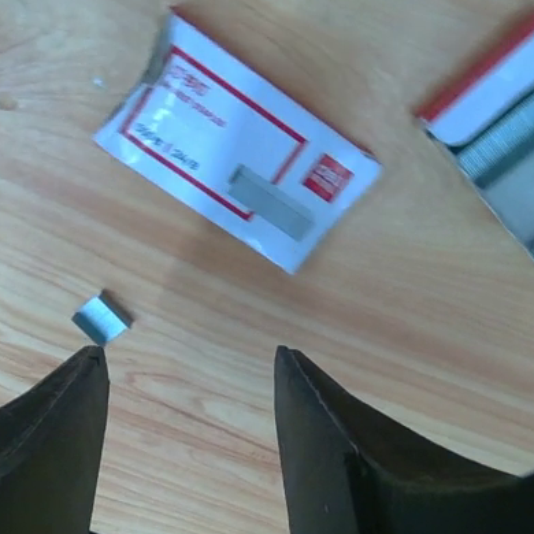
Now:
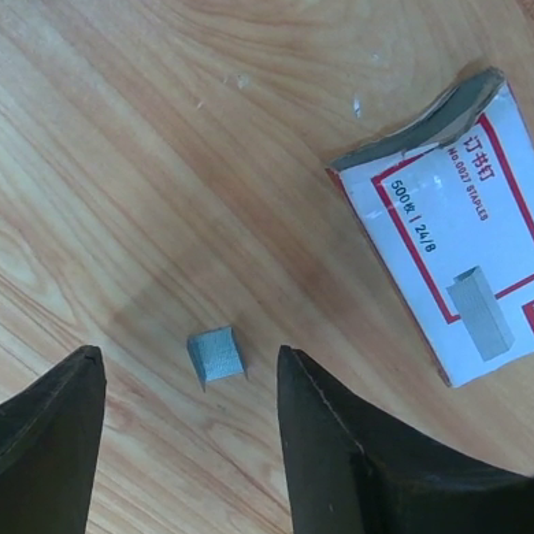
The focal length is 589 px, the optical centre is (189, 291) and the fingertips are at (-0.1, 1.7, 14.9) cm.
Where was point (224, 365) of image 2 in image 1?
[114, 323]
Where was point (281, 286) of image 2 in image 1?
[120, 243]
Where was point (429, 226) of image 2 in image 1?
[182, 149]
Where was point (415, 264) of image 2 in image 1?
[191, 184]
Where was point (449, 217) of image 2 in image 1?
[193, 135]
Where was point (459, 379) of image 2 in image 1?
[289, 265]
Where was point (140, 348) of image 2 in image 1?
[46, 332]
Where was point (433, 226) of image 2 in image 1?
[185, 148]
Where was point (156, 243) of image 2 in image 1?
[14, 245]
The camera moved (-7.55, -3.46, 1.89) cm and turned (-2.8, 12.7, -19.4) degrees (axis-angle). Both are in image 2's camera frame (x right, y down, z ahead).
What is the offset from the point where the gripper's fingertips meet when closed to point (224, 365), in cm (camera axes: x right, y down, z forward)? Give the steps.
Same point in image 1: (114, 323)
Lens distortion: small
With the camera's turn undone = (114, 323) rotated by (2.8, -12.7, 19.4) degrees = (-24, 245)
Shift in x = -24 - 224 = -248 px
Pixels from centre = -24 - 189 = -213 px
Depth = (focal length · move right - pixels from centre · move ahead) / shift = (589 · (-7.55) - (-213) · 1.89) / (-248) = (-4446.95 - (-402.57)) / (-248) = -4044.38 / (-248) = 16.3 cm
Right of the camera = (x - centre x) · depth / focal length = (224 - 189) · 16.3 / 589 = 1.0 cm
Down from the camera = (y - centre y) · depth / focal length = (365 - 291) · 16.3 / 589 = 2.0 cm
From the fingertips = (right, down, depth) - fingertips = (1.0, 2.0, 16.3) - (-0.1, 1.7, 14.9) = (1.1, 0.3, 1.4) cm
Between the fingers? maybe
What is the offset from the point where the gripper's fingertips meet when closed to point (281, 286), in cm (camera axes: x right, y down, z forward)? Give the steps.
Same point in image 1: (120, 243)
Lens distortion: small
With the camera's turn undone = (120, 243) rotated by (2.8, -12.7, 19.4) degrees = (10, 167)
Shift in x = 10 - 281 = -271 px
Pixels from centre = 10 - 189 = -179 px
Depth = (focal length · move right - pixels from centre · move ahead) / shift = (589 · (-7.55) - (-179) · 1.89) / (-271) = (-4446.95 - (-338.31)) / (-271) = -4108.64 / (-271) = 15.2 cm
Right of the camera = (x - centre x) · depth / focal length = (281 - 189) · 15.2 / 589 = 2.4 cm
Down from the camera = (y - centre y) · depth / focal length = (286 - 291) · 15.2 / 589 = -0.1 cm
From the fingertips = (right, down, depth) - fingertips = (2.4, -0.1, 15.2) - (-0.1, 1.7, 14.9) = (2.5, -1.8, 0.3) cm
Between the fingers? no
